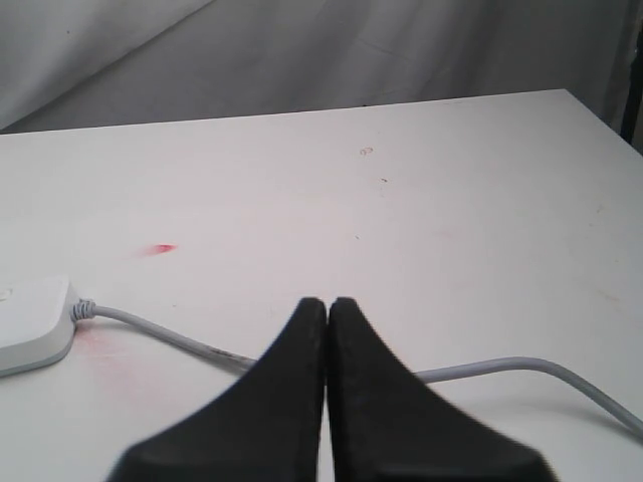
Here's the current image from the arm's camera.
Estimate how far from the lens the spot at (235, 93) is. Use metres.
0.932m

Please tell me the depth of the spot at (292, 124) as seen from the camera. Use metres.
0.635m

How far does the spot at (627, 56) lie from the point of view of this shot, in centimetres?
93.5cm

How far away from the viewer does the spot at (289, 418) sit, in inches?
2.6in

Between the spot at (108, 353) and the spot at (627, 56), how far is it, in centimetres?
101.2cm

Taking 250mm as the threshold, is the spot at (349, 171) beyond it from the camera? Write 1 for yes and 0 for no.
1

